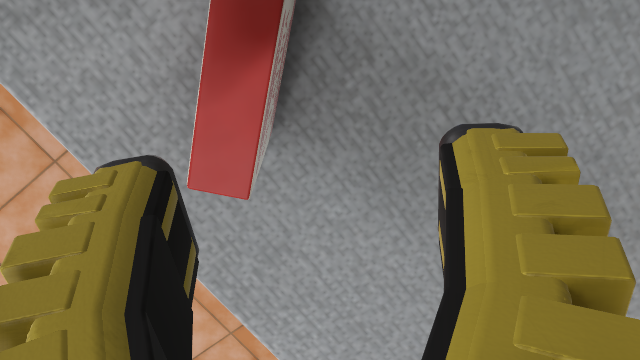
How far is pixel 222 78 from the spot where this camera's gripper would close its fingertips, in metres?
0.079

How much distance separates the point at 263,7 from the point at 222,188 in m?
0.066

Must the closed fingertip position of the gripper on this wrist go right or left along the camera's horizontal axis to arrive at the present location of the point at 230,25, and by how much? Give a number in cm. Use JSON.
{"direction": "left", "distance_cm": 2.7}

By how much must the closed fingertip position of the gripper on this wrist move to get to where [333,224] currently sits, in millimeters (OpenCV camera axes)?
(10, 16, 178)

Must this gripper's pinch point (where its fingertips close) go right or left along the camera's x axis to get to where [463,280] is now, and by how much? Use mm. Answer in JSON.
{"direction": "right", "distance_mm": 24}

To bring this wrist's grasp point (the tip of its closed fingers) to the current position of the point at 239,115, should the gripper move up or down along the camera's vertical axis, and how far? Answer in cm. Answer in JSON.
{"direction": "up", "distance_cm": 3.2}

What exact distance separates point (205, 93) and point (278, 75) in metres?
0.053

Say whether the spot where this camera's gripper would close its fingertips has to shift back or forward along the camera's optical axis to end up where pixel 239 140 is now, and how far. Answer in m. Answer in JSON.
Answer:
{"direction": "forward", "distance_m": 0.066}

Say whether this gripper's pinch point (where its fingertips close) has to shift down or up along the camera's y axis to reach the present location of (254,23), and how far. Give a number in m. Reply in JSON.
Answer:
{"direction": "up", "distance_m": 0.060}

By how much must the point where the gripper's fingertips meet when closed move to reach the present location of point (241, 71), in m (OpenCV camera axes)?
(-0.024, -0.046, 0.057)

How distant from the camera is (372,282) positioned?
0.310 metres

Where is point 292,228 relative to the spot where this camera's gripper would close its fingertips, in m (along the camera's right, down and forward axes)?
(-0.013, 0.019, 0.179)

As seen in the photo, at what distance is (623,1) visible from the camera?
0.252 meters

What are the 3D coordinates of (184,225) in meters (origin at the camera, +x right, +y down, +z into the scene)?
(-0.032, 0.011, 0.122)

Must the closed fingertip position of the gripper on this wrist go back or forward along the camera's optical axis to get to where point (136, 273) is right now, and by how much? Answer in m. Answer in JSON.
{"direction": "back", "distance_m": 0.030}

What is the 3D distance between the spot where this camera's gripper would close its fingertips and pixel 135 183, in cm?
3.8

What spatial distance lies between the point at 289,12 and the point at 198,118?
6.3cm

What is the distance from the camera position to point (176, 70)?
26.5 centimetres

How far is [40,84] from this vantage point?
0.877 ft

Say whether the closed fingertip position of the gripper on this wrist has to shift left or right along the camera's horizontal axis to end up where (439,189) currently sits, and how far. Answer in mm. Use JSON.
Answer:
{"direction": "right", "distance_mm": 30}
